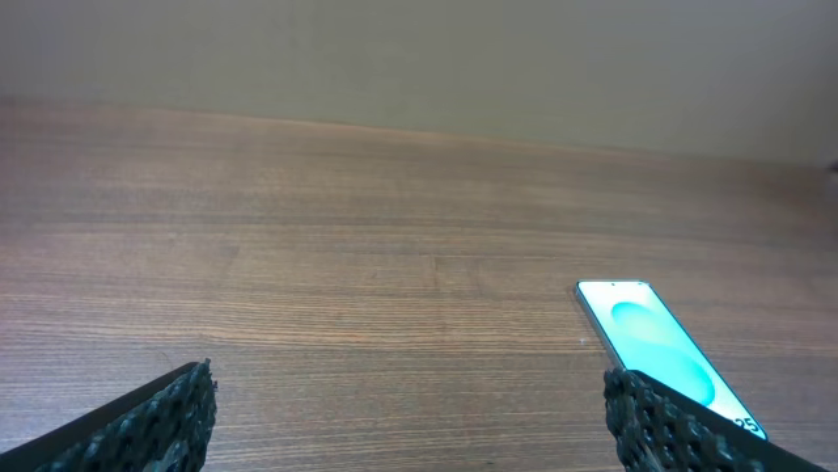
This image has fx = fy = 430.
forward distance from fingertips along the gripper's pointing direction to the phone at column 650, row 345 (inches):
7
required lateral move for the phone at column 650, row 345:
right
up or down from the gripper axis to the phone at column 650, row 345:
down
